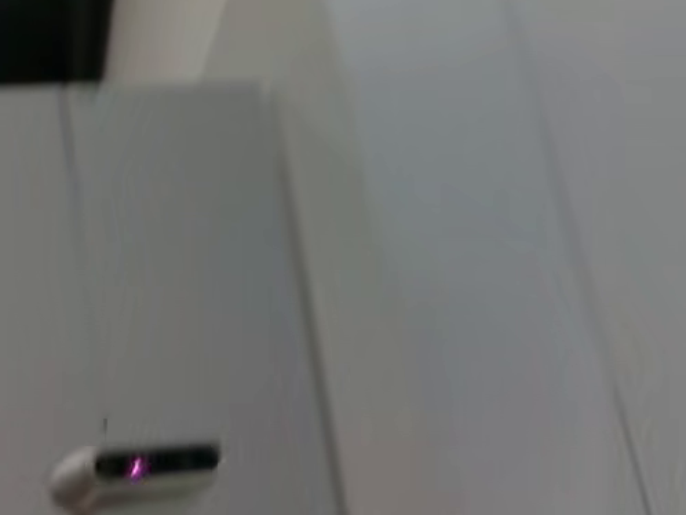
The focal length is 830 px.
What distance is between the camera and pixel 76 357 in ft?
3.912

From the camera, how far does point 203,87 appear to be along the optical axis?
137.0 centimetres

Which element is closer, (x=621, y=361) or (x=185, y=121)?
(x=621, y=361)

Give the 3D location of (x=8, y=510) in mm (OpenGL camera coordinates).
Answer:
(-443, -336, -1125)

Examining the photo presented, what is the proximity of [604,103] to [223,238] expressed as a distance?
30.17 inches

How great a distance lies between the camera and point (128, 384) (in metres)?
1.197

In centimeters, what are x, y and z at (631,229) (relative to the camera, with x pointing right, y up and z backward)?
(21.5, 2.1, -61.9)

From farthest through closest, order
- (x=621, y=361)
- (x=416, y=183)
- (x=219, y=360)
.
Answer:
1. (x=219, y=360)
2. (x=416, y=183)
3. (x=621, y=361)

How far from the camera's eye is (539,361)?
0.743 m

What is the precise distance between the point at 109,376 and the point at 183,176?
329 mm

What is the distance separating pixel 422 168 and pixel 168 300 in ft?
1.660

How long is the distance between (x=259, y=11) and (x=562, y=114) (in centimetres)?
83.0

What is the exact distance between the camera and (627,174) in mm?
619

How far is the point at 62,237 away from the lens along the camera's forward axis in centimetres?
124.3

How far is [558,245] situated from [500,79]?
0.168m

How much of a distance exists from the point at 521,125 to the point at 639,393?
0.253m

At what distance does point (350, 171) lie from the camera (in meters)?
1.097

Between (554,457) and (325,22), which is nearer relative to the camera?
(554,457)

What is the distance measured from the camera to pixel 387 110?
98.1 cm

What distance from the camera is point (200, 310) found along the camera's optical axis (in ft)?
4.102

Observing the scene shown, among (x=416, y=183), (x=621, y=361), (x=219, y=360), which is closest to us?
(x=621, y=361)

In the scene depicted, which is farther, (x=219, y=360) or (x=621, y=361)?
(x=219, y=360)

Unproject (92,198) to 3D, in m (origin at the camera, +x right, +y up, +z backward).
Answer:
(-0.377, 0.088, -1.273)
